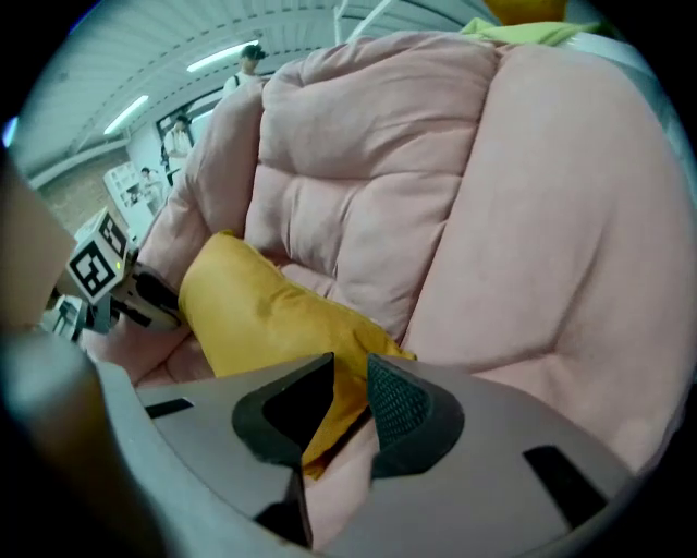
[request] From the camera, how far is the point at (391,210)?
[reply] Approximately 16.3 cm.
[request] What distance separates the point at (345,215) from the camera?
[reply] Approximately 19.9 cm.
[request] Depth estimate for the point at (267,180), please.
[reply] Approximately 24.6 cm.
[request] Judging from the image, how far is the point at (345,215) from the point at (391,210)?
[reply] Approximately 6.1 cm.
